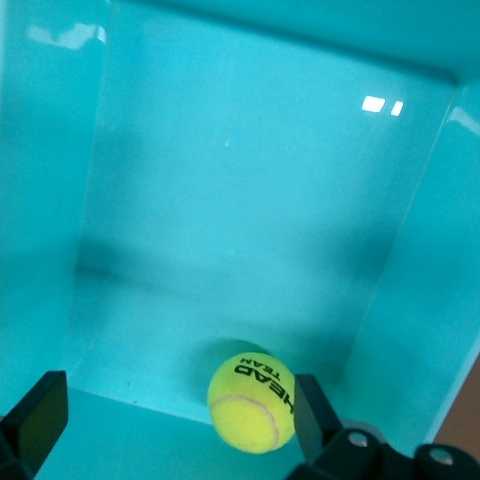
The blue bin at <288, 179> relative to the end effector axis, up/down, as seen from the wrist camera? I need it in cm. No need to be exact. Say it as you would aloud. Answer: up: nine centimetres
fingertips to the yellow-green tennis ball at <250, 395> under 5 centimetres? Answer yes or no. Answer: no
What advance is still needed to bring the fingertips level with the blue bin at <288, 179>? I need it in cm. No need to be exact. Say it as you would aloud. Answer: ten centimetres
